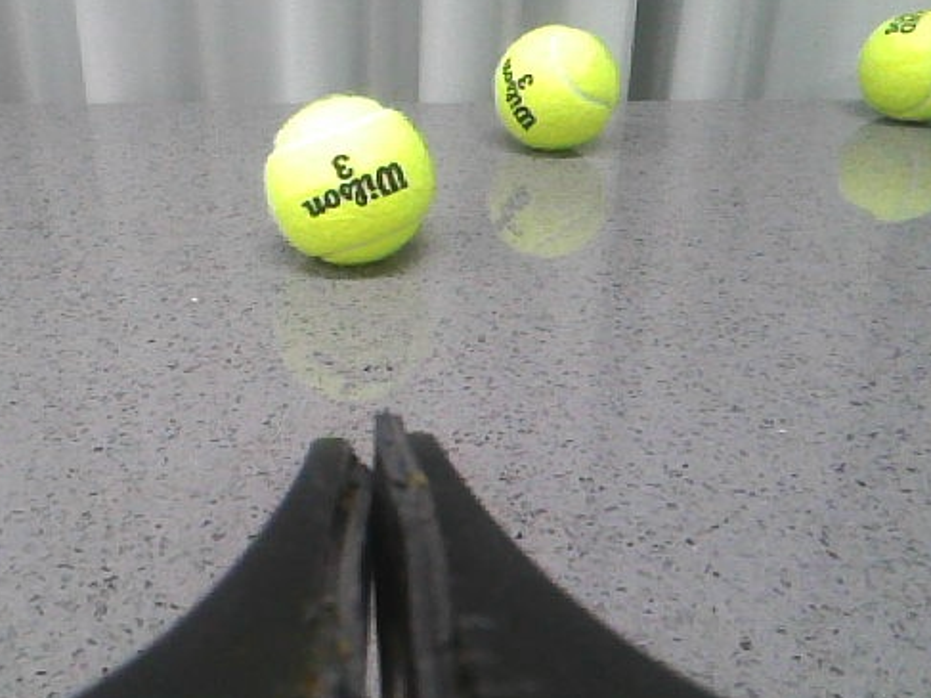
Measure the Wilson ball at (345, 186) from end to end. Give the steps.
Real span ≈ 6.6 cm
Endpoints: (315, 256), (381, 105)
Apparent span = sqrt((381 - 315)^2 + (256 - 105)^2) = 165 px
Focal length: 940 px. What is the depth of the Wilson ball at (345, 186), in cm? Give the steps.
Distance = focal length * real span / apparent span = 940 * 6.6 / 165 = 37.6 cm
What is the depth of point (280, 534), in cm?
9.4
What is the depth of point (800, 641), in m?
0.205
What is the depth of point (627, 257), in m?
0.400
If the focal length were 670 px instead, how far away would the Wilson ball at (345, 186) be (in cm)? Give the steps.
Distance = focal length * real span / apparent span = 670 * 6.6 / 165 = 26.8 cm
